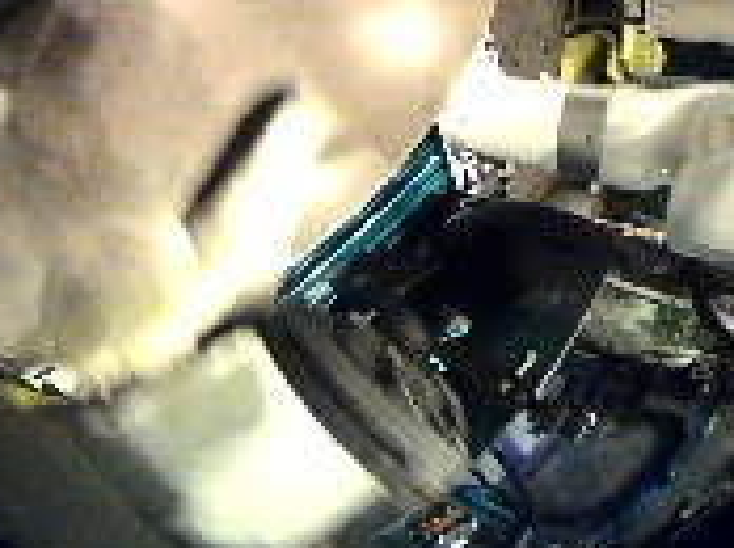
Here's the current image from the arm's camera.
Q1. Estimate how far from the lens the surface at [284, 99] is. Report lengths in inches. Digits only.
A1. 5.7

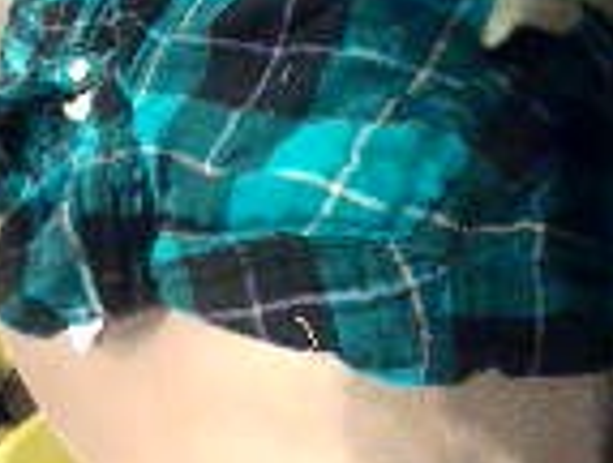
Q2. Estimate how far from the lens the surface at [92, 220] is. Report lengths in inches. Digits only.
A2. 3.7

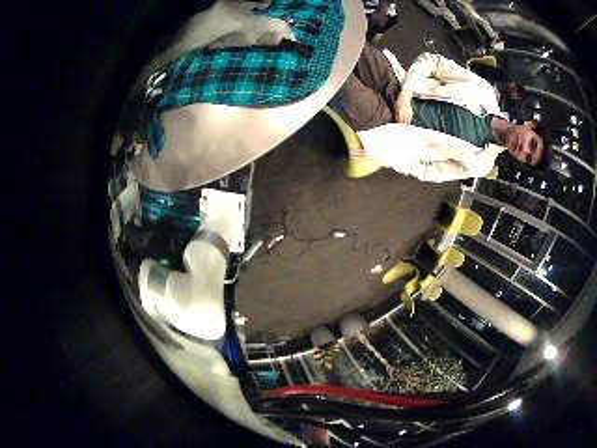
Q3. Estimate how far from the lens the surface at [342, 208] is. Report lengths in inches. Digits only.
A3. 51.9

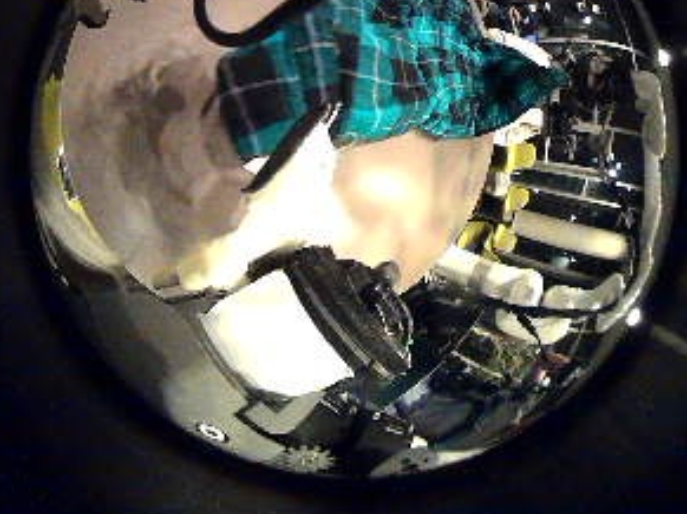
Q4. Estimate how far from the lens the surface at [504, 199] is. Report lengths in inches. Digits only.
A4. 90.6

